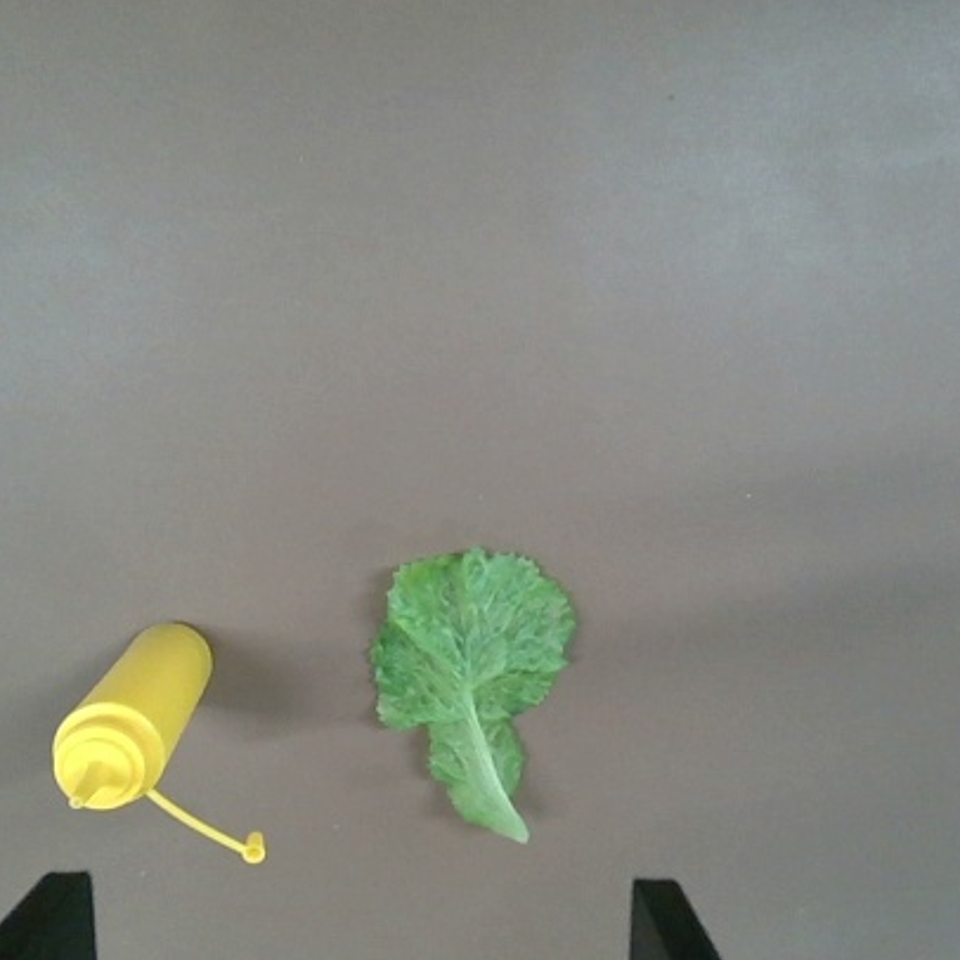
Suppose a pointer is wrongly resting on the yellow squeeze bottle at (135, 712) instead of the green lettuce leaf at (476, 656). To fix it, should it slide left or right in the picture?
right
Suppose the green lettuce leaf at (476, 656) and the yellow squeeze bottle at (135, 712) trade spots. Would the green lettuce leaf at (476, 656) then be the one farther right in the image?
no
